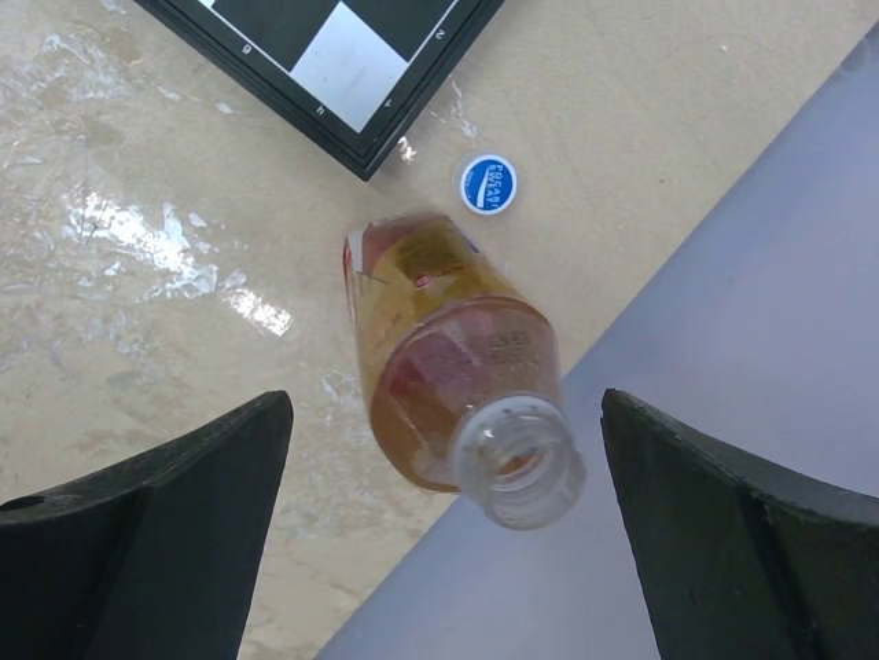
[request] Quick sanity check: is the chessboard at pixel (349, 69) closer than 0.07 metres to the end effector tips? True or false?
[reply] false
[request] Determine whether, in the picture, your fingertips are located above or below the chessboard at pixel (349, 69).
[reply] In the picture, the fingertips are below the chessboard at pixel (349, 69).
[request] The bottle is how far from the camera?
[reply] The depth is 0.148 metres.
